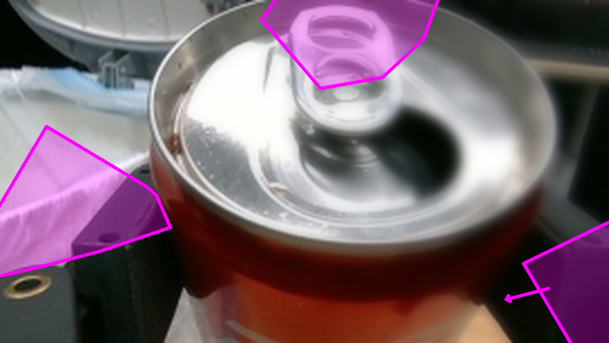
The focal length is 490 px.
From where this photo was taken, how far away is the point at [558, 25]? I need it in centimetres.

174.3

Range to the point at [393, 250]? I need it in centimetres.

6.2

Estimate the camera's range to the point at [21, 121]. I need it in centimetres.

30.6

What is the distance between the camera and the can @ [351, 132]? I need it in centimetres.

7.4

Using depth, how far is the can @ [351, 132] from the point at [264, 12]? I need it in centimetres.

3.6

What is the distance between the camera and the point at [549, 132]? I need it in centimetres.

7.5

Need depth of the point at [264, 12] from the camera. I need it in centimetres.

9.5

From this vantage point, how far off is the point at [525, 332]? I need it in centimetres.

8.2

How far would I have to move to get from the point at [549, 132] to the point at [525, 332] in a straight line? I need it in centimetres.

3.4

